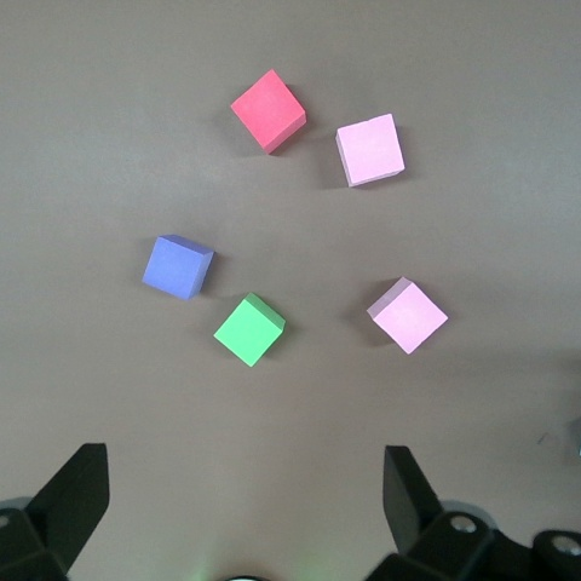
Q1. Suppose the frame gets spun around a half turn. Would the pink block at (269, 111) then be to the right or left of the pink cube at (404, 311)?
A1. right

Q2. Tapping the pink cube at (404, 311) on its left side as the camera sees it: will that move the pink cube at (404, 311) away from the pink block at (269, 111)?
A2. yes

